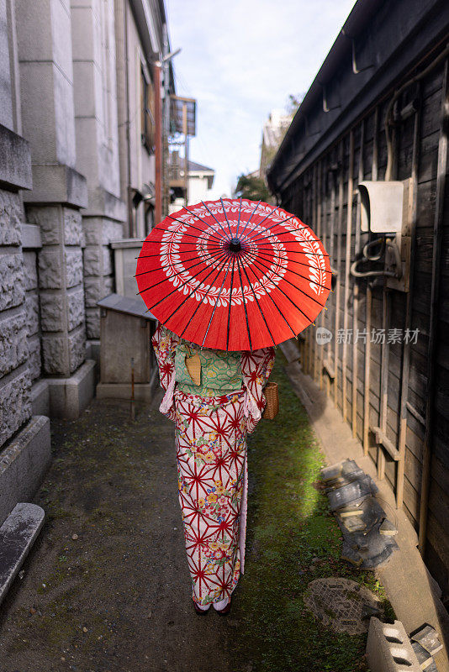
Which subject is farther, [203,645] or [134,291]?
[134,291]

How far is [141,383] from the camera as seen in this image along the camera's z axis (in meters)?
6.17

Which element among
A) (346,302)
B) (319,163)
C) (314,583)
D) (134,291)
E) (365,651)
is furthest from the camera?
(134,291)

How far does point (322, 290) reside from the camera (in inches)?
93.4

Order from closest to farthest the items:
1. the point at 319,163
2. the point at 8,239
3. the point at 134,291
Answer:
the point at 8,239, the point at 319,163, the point at 134,291

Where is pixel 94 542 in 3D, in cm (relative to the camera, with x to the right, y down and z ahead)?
(-94, 150, 336)

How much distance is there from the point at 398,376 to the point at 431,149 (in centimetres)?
156

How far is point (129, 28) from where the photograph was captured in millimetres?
9539

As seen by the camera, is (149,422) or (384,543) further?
(149,422)

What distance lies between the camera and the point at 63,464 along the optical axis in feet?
14.6

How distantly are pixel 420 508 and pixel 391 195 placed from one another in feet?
6.90

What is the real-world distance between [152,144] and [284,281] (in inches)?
473

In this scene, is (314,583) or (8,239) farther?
(8,239)

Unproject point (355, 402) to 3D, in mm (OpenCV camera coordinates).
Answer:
(1292, 661, 4574)

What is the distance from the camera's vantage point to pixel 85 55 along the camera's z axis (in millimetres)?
6523

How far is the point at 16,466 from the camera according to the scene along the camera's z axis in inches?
135

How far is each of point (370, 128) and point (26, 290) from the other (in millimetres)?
3786

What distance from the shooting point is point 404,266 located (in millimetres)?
3215

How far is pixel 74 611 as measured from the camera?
273 centimetres

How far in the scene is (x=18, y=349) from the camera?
381 cm

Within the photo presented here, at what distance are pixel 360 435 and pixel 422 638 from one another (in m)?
2.20

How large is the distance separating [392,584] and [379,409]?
4.46 ft

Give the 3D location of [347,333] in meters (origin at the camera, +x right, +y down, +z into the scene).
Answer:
(1.30, -0.03, 4.88)
